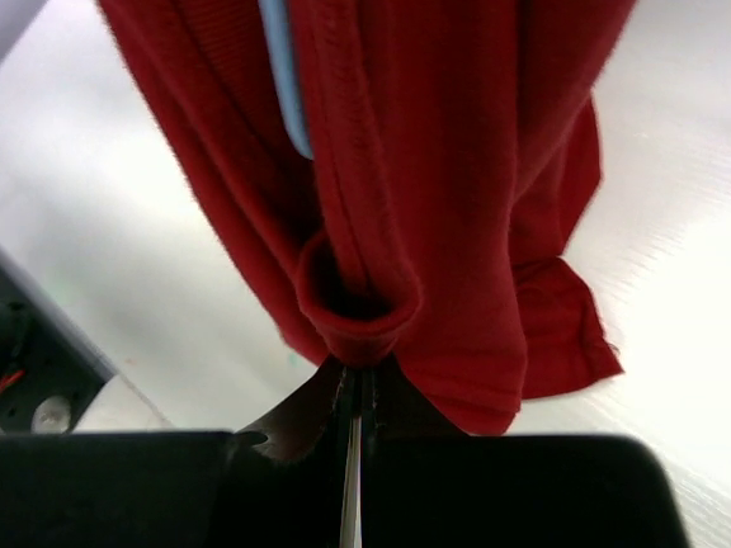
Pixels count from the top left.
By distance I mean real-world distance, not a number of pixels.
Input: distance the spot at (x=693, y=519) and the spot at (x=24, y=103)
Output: ~584 mm
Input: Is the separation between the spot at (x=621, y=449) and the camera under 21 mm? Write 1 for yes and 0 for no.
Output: 0
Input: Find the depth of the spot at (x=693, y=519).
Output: Looks like 190 mm.
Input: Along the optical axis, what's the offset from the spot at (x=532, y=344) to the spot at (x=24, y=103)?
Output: The spot at (x=24, y=103) is farther by 245 mm.
